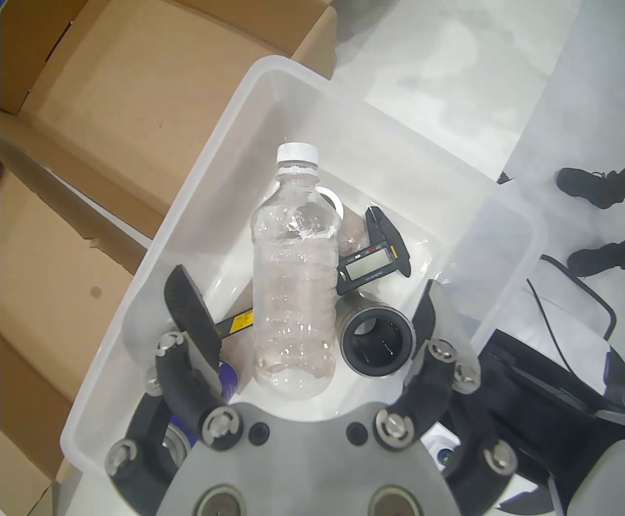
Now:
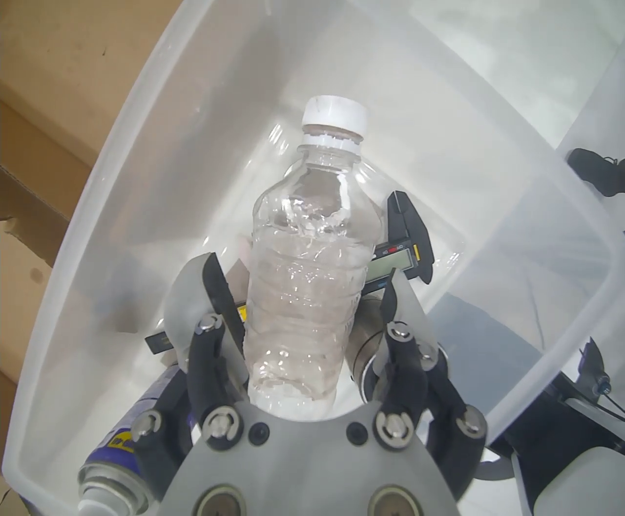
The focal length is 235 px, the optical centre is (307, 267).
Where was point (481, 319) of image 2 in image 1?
[458, 297]
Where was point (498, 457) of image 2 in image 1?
[534, 485]
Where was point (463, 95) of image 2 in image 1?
[422, 134]
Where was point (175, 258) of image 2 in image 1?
[211, 270]
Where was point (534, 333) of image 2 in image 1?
[492, 293]
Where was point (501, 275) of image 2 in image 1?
[470, 262]
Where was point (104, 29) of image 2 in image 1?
[161, 109]
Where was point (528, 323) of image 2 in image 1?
[488, 288]
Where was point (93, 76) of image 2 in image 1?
[152, 142]
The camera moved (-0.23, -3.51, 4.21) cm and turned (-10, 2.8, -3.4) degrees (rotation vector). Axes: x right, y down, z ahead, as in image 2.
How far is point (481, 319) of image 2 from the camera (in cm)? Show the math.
In image 1: (458, 297)
Lens distortion: small
With the camera's turn undone = (458, 297) rotated by (10, -2.8, 3.4) degrees = (440, 264)
Shift in y = 264 - 319 = -55 px
Pixels from centre = 264 - 267 = -3 px
Depth = (focal length × move down - pixels from centre × move ahead) / shift = (235 × (-3.51) - (-3) × 4.21) / (-55) = (-824.85 - (-12.63)) / (-55) = -812.22 / (-55) = 14.8 cm
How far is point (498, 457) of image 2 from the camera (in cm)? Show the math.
In image 1: (534, 485)
Lens distortion: too large to triangulate
Estimated depth ≈ 65.2 cm
